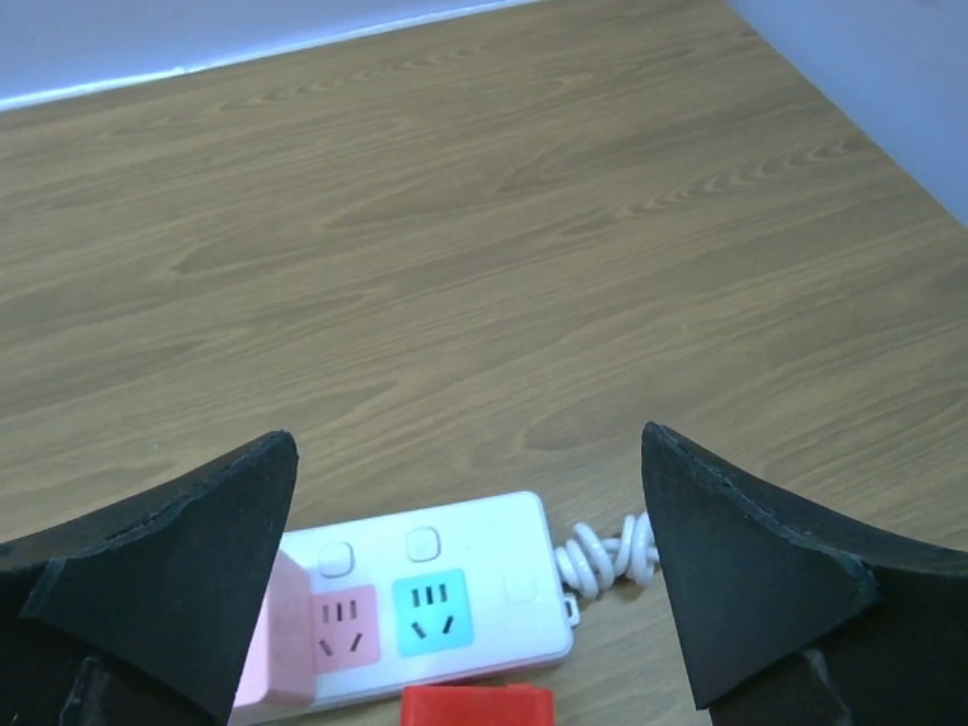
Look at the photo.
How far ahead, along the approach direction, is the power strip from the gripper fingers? 1.2 cm
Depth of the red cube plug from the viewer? 22.7 cm
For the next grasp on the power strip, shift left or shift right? left
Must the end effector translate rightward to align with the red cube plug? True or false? false
